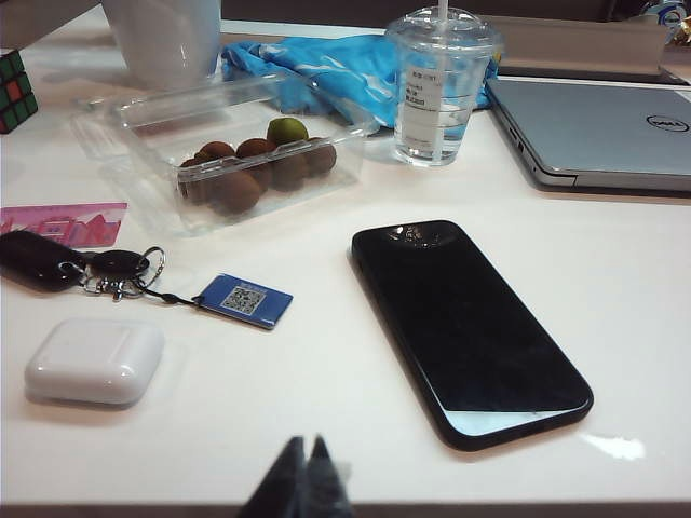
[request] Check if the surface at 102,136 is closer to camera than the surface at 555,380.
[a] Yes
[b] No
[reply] [b]
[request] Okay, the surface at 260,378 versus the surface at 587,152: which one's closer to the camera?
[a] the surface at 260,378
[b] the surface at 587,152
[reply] [a]
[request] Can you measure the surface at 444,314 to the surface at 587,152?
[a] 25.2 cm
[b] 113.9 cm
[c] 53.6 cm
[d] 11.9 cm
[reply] [a]
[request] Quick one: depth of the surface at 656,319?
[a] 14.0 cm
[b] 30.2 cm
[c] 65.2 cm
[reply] [b]
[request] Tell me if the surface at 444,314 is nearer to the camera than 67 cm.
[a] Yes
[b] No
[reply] [a]
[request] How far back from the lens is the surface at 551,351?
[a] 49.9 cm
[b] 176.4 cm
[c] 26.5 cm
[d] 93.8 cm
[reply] [c]
